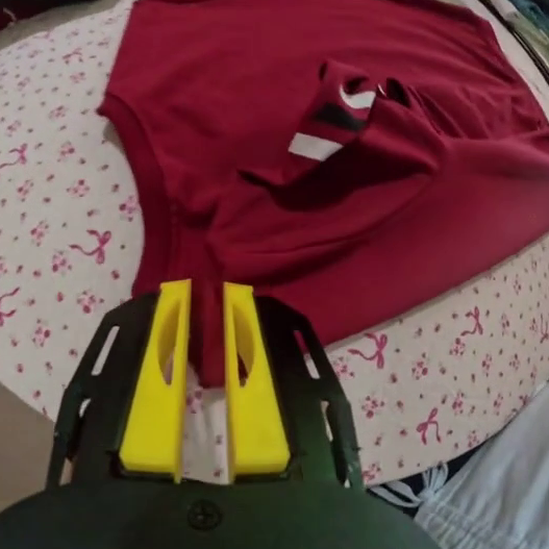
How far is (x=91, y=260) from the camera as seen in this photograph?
194mm

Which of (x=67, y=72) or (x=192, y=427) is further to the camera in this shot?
(x=67, y=72)

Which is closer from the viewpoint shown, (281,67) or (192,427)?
(192,427)

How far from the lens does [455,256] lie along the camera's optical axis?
0.848 feet

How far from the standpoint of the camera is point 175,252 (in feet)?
0.665

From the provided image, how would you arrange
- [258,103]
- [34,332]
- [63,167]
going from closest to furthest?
[34,332]
[63,167]
[258,103]

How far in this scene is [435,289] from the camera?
248 millimetres

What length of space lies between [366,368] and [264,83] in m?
0.272

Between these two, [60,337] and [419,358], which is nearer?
[60,337]

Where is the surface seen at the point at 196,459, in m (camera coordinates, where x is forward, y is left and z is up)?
(0.184, 0.052, -0.137)

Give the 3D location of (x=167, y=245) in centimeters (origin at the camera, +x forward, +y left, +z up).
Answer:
(20.2, 7.7, 2.2)

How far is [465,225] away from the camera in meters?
0.270

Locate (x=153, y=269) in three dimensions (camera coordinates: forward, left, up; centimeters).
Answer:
(19.3, 8.4, 0.4)

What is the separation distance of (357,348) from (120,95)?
0.964 ft

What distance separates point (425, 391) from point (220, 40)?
0.400 m

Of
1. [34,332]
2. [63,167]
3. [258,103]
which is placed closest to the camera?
[34,332]

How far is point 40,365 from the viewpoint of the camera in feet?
0.555

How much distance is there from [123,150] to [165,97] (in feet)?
0.210

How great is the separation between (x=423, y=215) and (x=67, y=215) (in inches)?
12.35

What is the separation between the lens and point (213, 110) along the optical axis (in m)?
0.237

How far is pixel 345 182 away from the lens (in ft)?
0.793

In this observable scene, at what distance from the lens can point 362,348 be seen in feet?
0.746

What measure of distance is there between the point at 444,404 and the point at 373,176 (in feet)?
0.697
